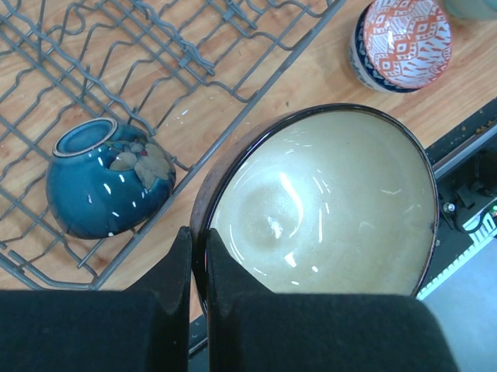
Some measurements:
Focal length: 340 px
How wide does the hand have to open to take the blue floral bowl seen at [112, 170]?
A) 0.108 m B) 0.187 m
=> A) 0.108 m
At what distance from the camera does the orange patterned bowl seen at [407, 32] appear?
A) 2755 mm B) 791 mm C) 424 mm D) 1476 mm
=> C) 424 mm
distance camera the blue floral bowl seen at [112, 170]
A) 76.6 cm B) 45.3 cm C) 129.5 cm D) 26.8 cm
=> D) 26.8 cm
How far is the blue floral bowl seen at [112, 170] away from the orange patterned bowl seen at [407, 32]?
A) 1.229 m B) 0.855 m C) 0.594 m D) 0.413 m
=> D) 0.413 m
